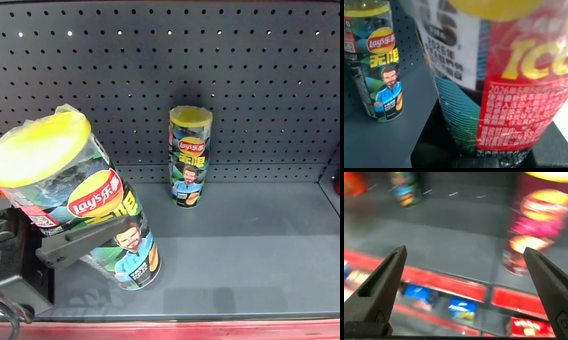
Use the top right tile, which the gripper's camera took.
The camera is separated from point (361, 115) by 35.8 centimeters.
The z-distance from the camera to the matching can at (377, 63) is 28.4 centimeters.
The straight-line distance between point (398, 166) and the matching can at (377, 63) is 16.1 centimeters.
Of the two, point (373, 101) and point (372, 39), the one nearest the camera is point (372, 39).
